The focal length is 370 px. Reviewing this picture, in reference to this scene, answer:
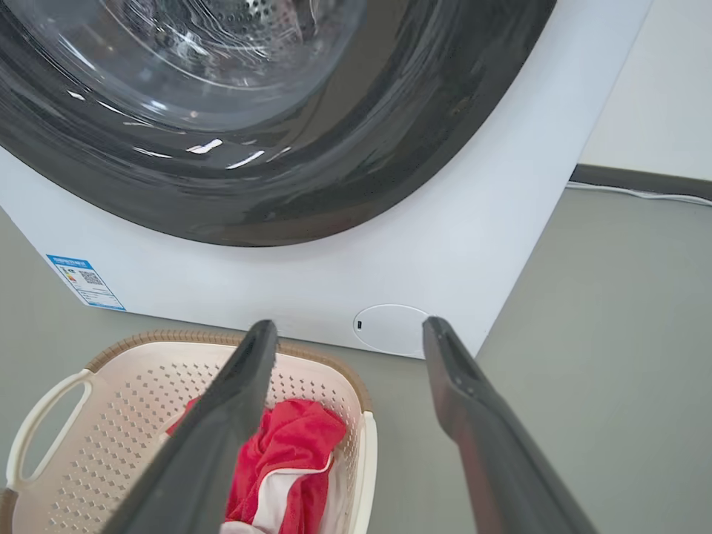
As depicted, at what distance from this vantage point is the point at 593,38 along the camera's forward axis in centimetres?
24.9

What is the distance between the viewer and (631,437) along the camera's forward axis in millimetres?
404

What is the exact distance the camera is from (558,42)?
252 millimetres

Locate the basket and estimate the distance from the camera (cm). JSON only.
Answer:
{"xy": [113, 416], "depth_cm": 33.9}

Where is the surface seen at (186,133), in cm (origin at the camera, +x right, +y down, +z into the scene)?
(-13.9, -10.9, 30.4)

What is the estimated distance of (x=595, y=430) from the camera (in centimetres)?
41.3

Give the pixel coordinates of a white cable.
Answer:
(699, 200)

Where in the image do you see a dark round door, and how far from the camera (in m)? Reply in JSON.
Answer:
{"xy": [203, 133], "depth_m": 0.302}

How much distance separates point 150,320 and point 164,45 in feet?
1.251

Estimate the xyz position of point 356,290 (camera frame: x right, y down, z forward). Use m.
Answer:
(0.000, 0.028, 0.426)

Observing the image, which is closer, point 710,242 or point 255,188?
point 255,188

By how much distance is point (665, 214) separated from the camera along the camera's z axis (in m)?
0.696

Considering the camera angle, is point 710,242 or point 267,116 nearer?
point 267,116

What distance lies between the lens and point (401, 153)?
290 millimetres

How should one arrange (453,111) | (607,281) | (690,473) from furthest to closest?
1. (607,281)
2. (690,473)
3. (453,111)

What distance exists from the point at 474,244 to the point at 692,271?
0.470 meters

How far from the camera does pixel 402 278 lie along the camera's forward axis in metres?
0.406

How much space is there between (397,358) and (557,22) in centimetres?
38.8

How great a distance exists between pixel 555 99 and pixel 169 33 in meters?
0.292

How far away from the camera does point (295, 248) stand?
15.20 inches
